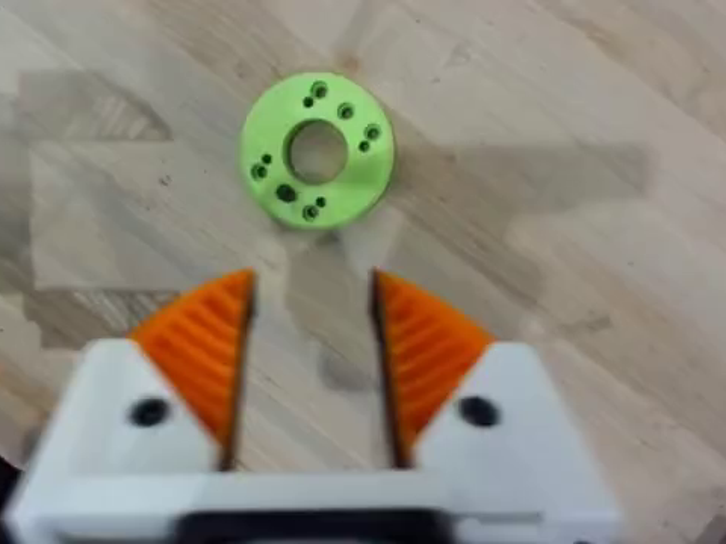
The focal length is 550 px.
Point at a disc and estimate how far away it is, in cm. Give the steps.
Location: (318, 148)
Edges: (316, 73), (316, 228)
Size in pixels = 228 - 73 = 155 px
Physical size ≈ 8.7 cm
Distance = focal length × physical size / size in pixels = 550 × 8.7 / 155 = 30.9 cm
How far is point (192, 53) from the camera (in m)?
0.334
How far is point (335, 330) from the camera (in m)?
0.351
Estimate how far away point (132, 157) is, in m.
0.351
